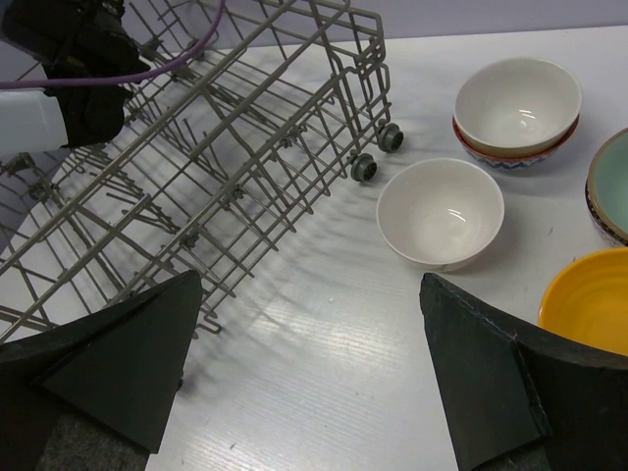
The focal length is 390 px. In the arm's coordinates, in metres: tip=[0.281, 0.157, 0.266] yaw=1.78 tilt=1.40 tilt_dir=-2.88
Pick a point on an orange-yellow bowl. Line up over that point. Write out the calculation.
Orange-yellow bowl: pixel (585, 299)
Going straight down, the gripper lands at: (409, 380)
Error right in the image ≈ 0.147 m
Error up in the image ≈ 0.041 m
Image right, in the arm's axes = (cos(yaw), sin(yaw)) = (cos(1.78), sin(1.78)) = (-0.208, 0.978)
Image up, in the arm's axes = (-sin(yaw), cos(yaw)) = (-0.978, -0.208)
Move = error right * image right + error up * image up = 0.147 * (-0.208, 0.978) + 0.041 * (-0.978, -0.208) = (-0.071, 0.135) m
New position = tip + move = (0.281, 0.157) + (-0.071, 0.135) = (0.210, 0.292) m
Length of the move = sqrt((-0.071)^2 + 0.135^2) = 0.153 m
Lined up before the move (within 0.02 m)? 0.153 >= 0.02, so no
